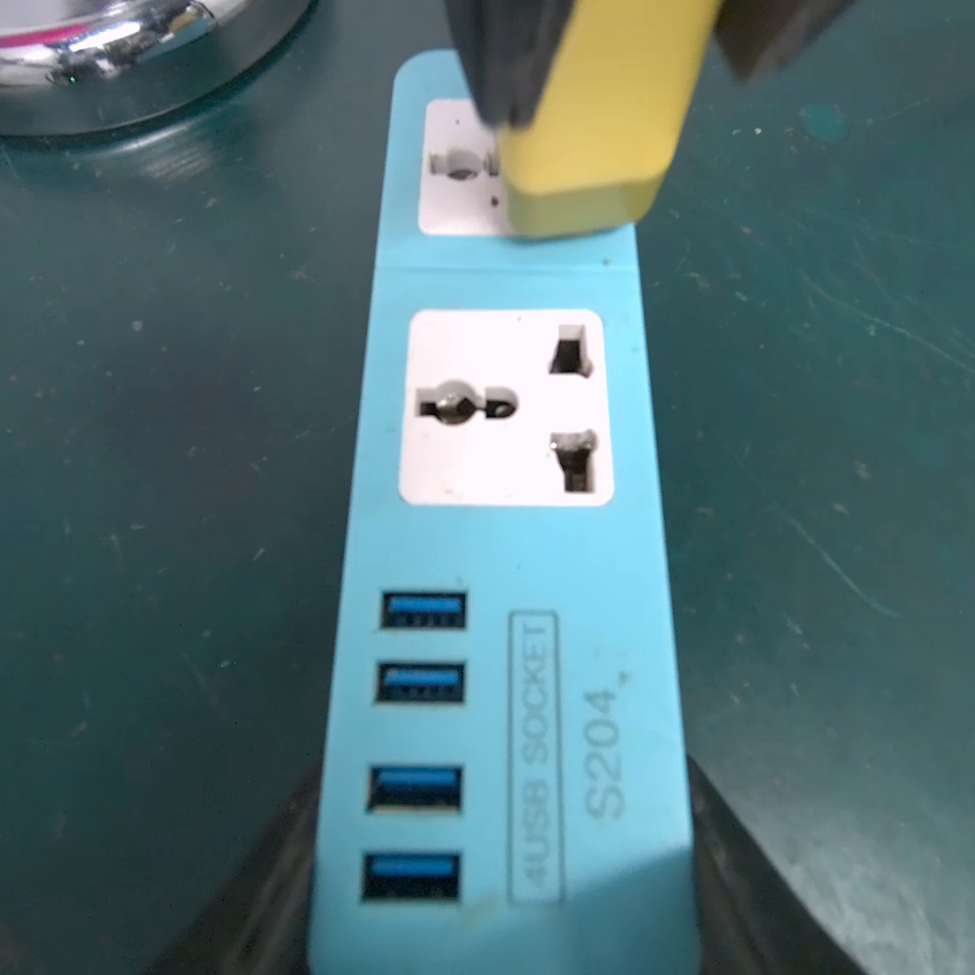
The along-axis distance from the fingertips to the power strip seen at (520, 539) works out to 0.006 meters.
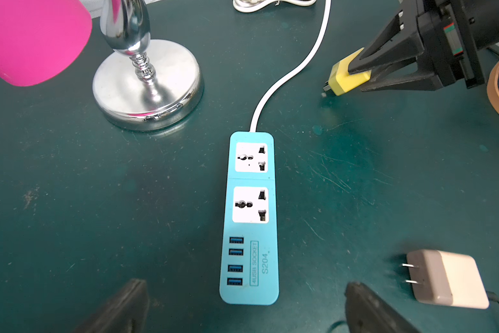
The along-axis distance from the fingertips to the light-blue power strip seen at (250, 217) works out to 0.097 meters.
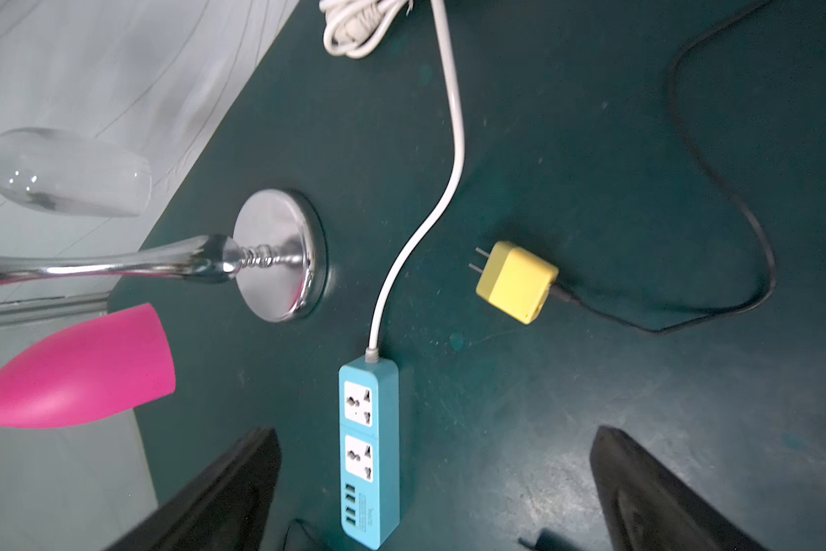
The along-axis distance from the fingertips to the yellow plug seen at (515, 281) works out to 0.142 meters.
